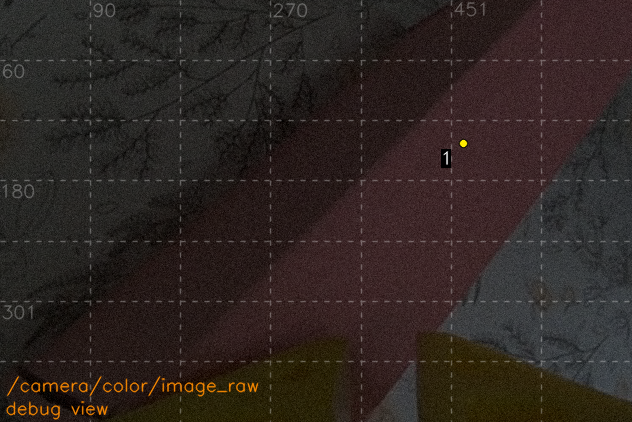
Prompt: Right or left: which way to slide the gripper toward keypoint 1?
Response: right

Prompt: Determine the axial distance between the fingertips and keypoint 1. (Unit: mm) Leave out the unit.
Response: 36

